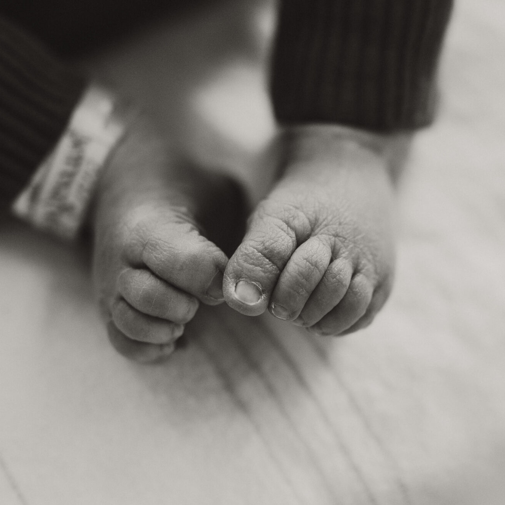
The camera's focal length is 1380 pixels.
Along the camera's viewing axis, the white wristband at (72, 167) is 289 millimetres out.
